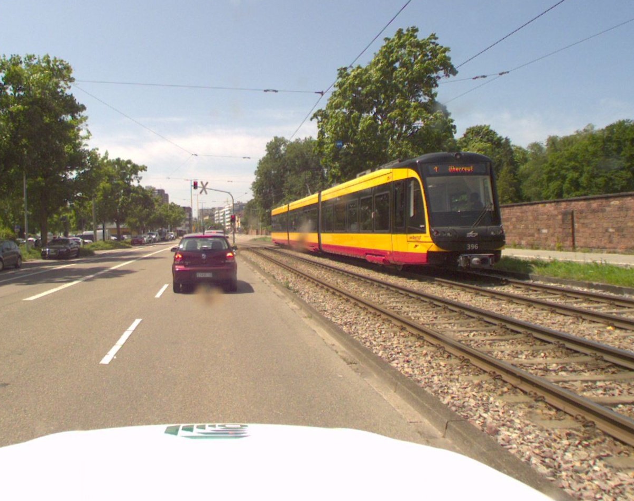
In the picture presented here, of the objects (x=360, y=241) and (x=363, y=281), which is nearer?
(x=363, y=281)

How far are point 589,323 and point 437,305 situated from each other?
106 inches

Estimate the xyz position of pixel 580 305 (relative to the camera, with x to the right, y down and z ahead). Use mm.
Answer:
(4638, 977, 10957)

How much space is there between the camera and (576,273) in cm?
1397

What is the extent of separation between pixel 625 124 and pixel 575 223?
76738 millimetres

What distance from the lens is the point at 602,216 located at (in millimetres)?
21659

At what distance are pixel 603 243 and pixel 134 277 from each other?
17.0m

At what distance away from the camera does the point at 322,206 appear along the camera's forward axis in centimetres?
2664

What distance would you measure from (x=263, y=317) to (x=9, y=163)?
25.7 metres

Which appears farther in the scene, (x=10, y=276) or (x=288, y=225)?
(x=288, y=225)

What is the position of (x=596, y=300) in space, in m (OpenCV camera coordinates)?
(5.18, 0.92, 11.59)

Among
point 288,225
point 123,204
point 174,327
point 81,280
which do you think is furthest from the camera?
point 123,204

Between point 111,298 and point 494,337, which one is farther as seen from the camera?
point 111,298

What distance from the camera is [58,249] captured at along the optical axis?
3150cm

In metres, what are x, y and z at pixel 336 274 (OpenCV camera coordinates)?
(0.41, 0.78, 17.99)

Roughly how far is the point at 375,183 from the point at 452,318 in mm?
9435

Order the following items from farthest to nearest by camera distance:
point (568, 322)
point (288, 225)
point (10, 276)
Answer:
point (288, 225), point (10, 276), point (568, 322)

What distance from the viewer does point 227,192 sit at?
161ft

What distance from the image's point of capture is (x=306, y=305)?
9.90m

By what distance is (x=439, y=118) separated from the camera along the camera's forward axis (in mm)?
39672

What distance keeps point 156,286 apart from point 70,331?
6344 millimetres

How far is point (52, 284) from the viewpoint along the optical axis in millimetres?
14206

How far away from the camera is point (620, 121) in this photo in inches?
3504
